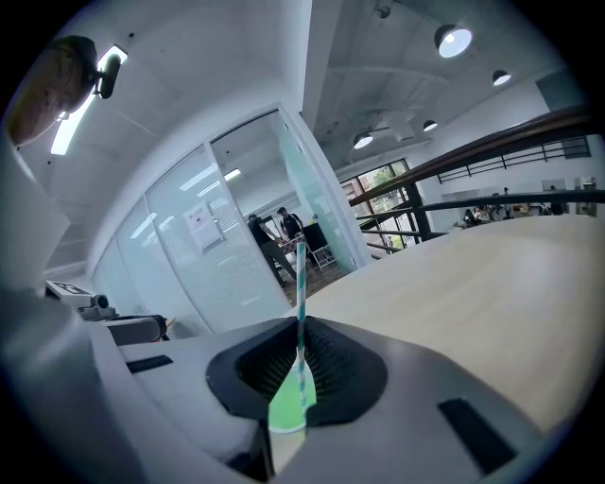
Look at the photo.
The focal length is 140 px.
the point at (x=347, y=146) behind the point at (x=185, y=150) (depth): 2.5 metres.
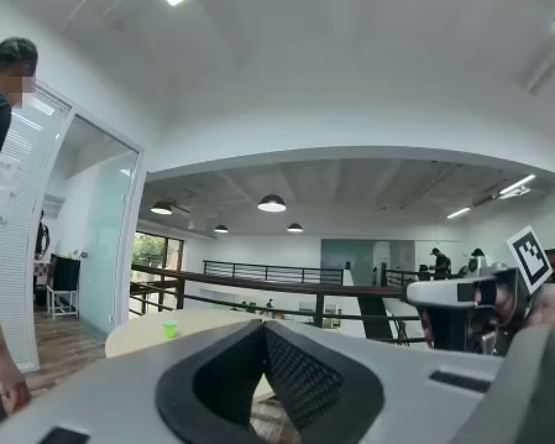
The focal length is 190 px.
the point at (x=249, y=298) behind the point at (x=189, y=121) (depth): 5.4 metres.
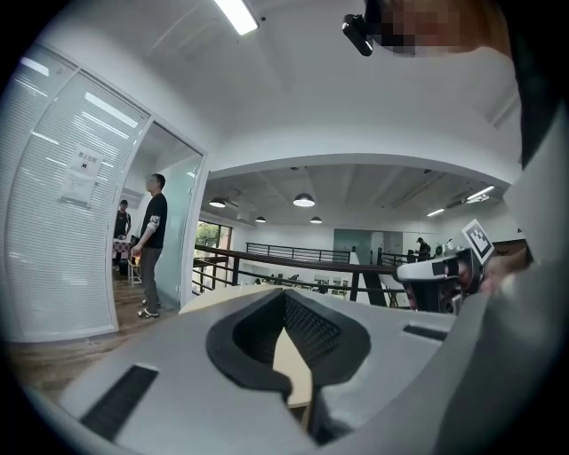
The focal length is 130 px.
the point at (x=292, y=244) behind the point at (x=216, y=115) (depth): 5.7 metres.
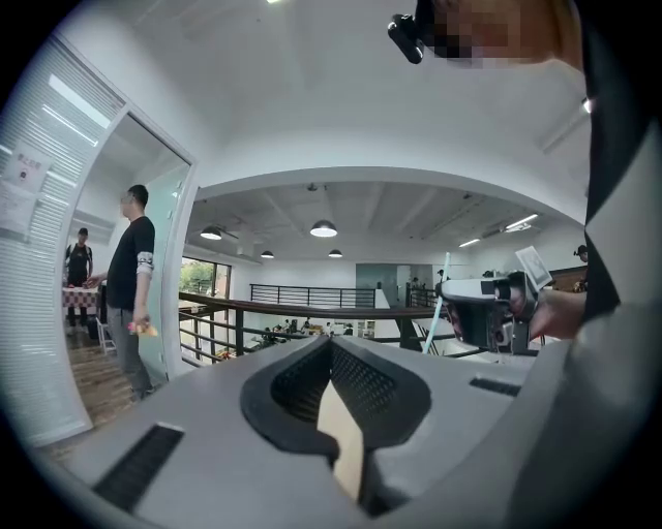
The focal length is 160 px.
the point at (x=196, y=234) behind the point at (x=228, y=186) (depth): 2.1 metres.
